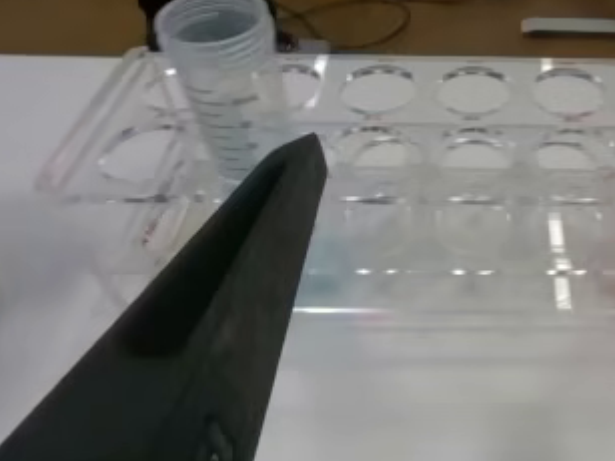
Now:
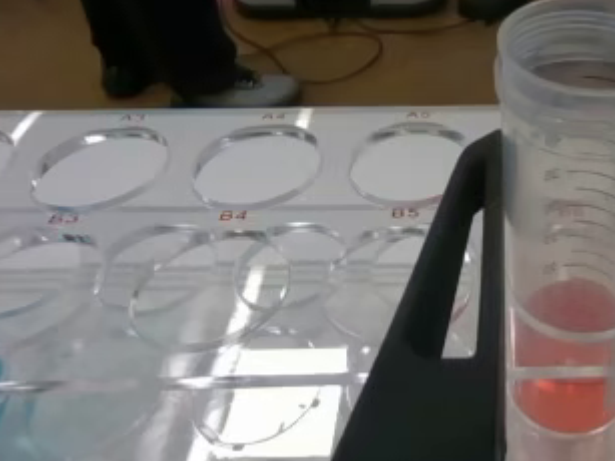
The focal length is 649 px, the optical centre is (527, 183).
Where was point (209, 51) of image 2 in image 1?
hidden
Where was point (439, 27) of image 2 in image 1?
out of view
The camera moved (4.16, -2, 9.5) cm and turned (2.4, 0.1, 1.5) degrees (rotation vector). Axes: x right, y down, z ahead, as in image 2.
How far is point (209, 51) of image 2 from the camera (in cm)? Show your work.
In image 1: hidden, so can't triangulate
Depth ≈ 129.3 cm
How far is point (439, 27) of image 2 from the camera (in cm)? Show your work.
In image 1: out of view, so can't triangulate
Depth ≈ 175.9 cm
